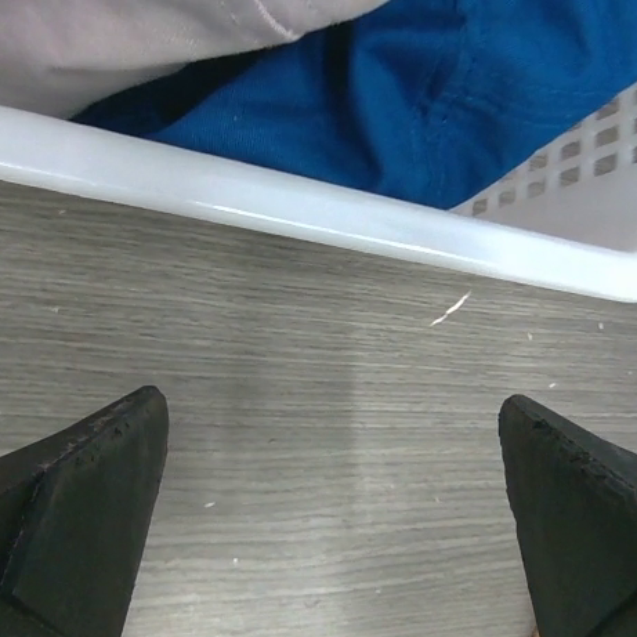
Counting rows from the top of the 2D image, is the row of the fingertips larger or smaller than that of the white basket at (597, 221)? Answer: The row number is larger for the fingertips.
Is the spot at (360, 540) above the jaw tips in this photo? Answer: No.
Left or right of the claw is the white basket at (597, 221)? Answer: Pretty sure it's right.
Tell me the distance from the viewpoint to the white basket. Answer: Roughly 0.20 m.
